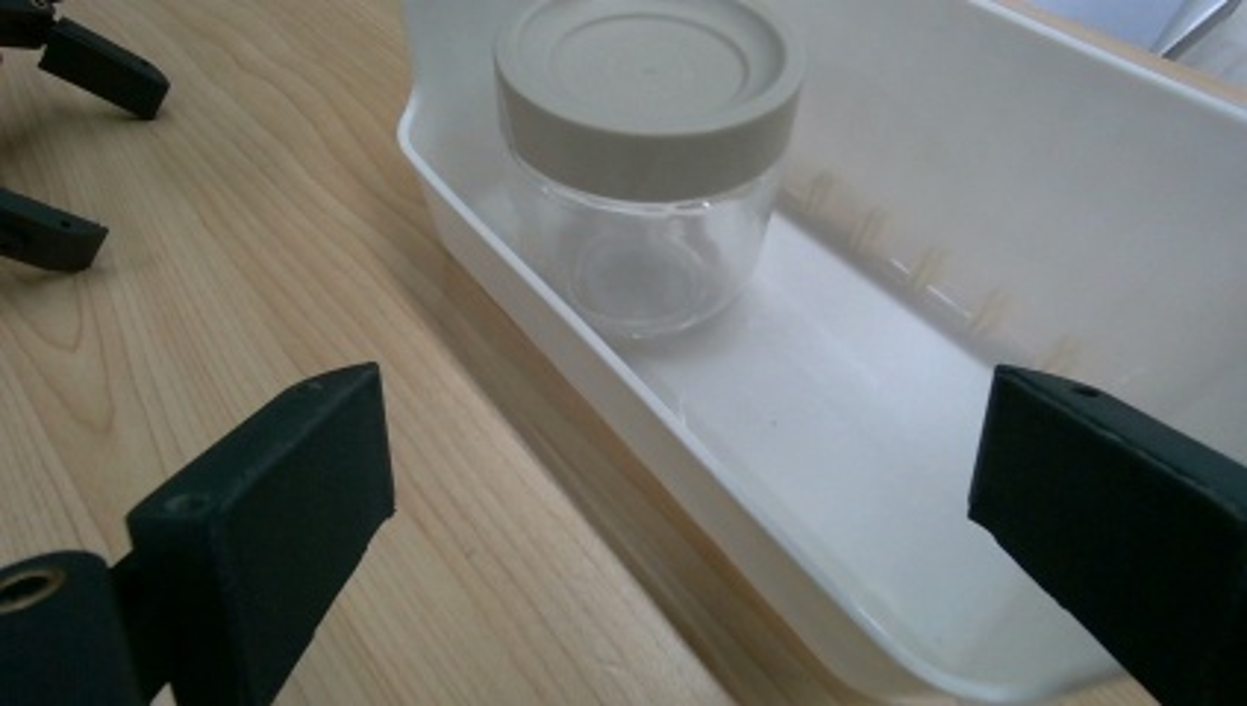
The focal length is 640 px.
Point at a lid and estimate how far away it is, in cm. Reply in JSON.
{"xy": [651, 83], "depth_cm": 16.2}
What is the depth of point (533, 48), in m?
0.163
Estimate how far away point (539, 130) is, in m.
0.148
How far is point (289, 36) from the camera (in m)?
0.334
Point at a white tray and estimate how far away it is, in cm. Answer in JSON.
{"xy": [1010, 225], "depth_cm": 19.8}
